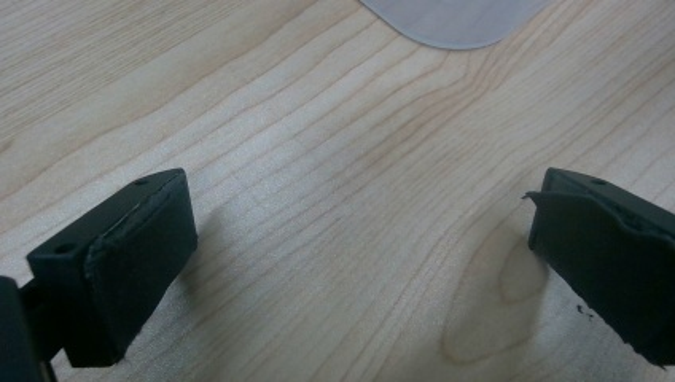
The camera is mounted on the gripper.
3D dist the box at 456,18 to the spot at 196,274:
0.125 metres
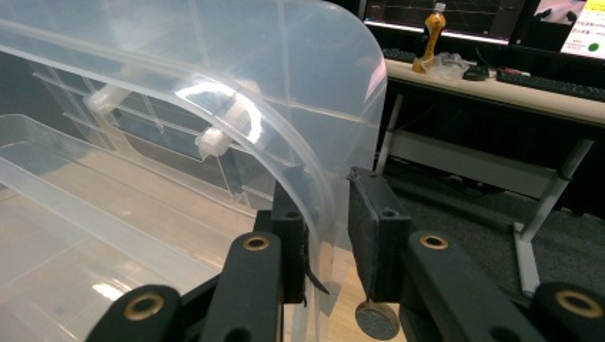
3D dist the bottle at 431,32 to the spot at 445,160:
0.658 metres
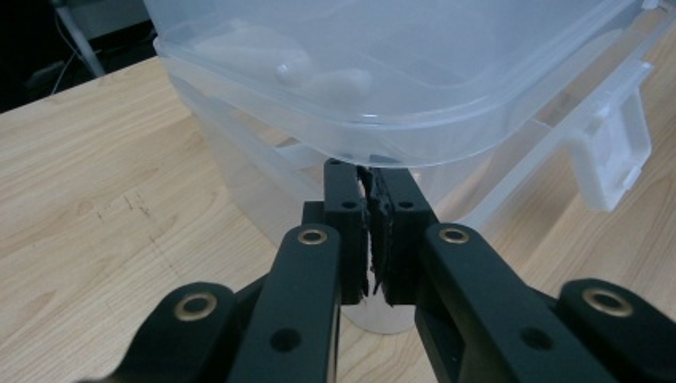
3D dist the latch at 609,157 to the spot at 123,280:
0.299 metres
